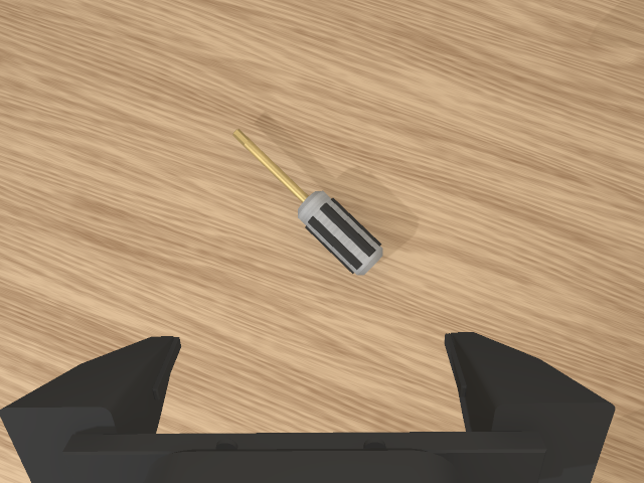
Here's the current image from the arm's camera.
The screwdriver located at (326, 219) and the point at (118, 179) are 13.8 centimeters apart.
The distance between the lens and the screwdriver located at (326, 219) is 28.6 centimeters.
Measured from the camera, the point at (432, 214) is 30.5 centimeters away.
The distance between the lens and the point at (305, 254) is 30.8 centimeters.
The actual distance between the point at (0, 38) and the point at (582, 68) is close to 36.9 centimeters.
